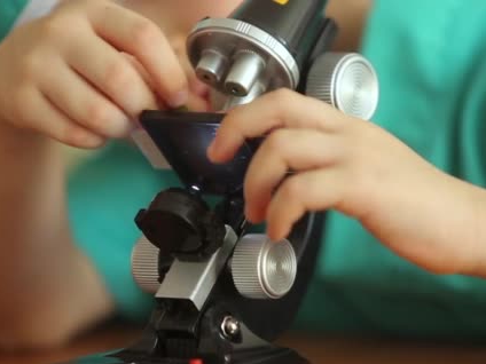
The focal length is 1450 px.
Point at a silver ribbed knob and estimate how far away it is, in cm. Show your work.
Pixel: (345, 84)
Endpoints: (313, 64), (377, 102)
Size in pixels = √((377 − 313)² + (102 − 64)²) = 74 px
Actual size ≈ 3.3 cm
Depth = focal length × actual size ÷ size in pixels = 1450 × 3.3 ÷ 74 = 64.7 cm
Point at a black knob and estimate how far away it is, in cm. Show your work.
Pixel: (175, 221)
Endpoints: (136, 216), (205, 226)
Size in pixels = √((205 − 136)² + (226 − 216)²) = 70 px
Actual size ≈ 2.8 cm
Depth = focal length × actual size ÷ size in pixels = 1450 × 2.8 ÷ 70 = 58.0 cm
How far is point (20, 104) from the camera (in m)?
0.68
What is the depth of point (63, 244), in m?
0.84
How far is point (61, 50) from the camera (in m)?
0.66
